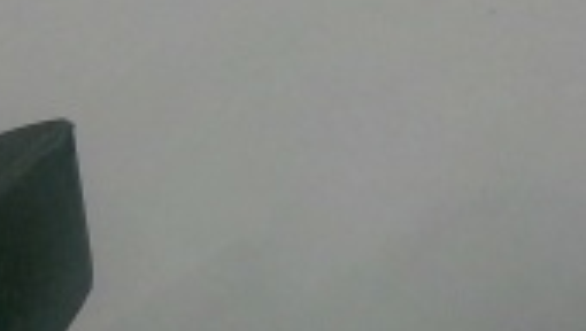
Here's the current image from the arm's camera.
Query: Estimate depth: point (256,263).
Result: 0.157m.
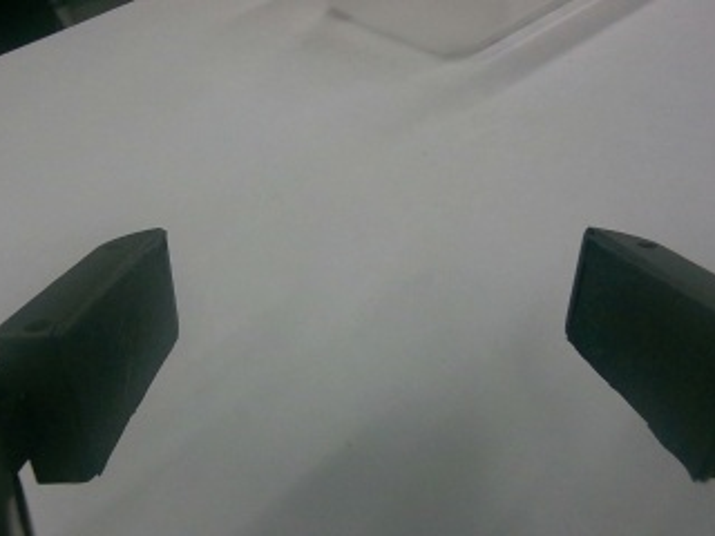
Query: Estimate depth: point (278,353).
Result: 0.147m.
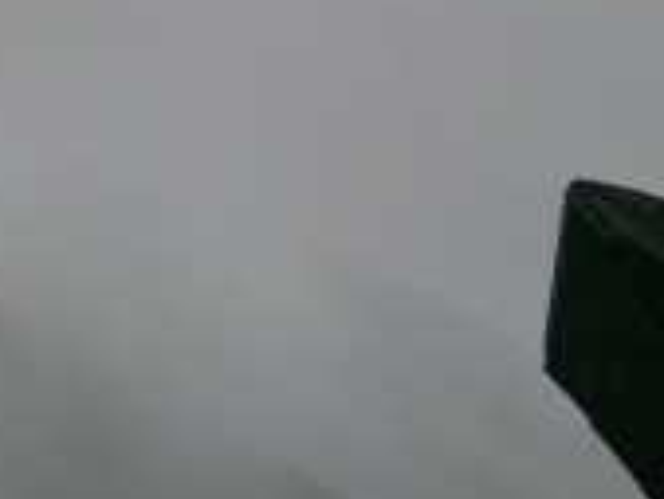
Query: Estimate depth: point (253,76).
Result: 0.180m.
